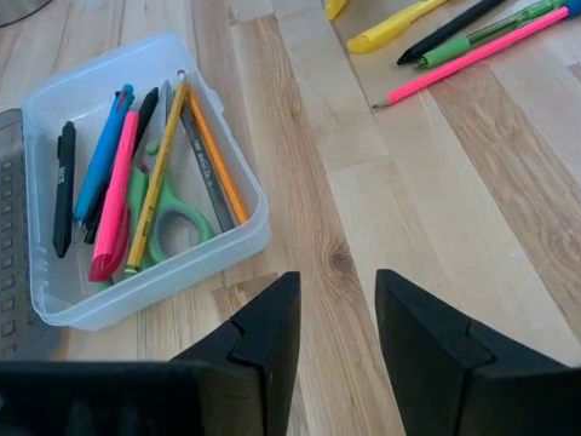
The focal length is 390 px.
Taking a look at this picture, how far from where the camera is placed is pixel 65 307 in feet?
0.711

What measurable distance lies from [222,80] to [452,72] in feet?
0.598

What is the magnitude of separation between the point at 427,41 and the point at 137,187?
0.771 feet

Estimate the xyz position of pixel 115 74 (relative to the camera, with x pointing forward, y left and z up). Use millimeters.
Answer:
(326, 143, 118)

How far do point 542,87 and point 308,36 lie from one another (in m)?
0.188

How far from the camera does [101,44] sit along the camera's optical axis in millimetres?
408

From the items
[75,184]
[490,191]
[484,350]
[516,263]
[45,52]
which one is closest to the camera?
[484,350]

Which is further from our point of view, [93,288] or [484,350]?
[93,288]

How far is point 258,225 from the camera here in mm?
210

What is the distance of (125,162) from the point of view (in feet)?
0.885

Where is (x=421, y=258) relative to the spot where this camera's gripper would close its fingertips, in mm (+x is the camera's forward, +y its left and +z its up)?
(103, -58, -2)

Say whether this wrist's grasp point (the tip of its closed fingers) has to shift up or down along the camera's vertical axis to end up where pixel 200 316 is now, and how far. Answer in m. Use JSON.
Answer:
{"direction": "down", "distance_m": 0.036}

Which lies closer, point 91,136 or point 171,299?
point 171,299

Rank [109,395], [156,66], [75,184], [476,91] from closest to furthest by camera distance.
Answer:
[109,395], [476,91], [75,184], [156,66]

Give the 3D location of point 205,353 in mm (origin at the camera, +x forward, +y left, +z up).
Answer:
(63, 14, -22)

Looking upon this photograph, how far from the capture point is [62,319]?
0.197 meters

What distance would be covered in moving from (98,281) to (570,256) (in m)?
0.257

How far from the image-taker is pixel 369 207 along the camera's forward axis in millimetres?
236

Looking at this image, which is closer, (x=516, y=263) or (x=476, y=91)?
(x=516, y=263)

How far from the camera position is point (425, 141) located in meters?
0.253

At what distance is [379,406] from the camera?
0.179 m

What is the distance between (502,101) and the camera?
256 mm

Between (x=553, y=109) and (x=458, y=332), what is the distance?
0.791 ft

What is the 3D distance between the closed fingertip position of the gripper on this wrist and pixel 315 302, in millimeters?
107

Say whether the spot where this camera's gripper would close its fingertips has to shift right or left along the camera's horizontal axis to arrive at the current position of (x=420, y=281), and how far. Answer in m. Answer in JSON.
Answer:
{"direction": "right", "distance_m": 0.055}

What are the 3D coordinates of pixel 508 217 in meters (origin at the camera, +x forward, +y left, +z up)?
(0.213, -0.122, 0.000)

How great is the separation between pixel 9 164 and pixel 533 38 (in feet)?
1.378
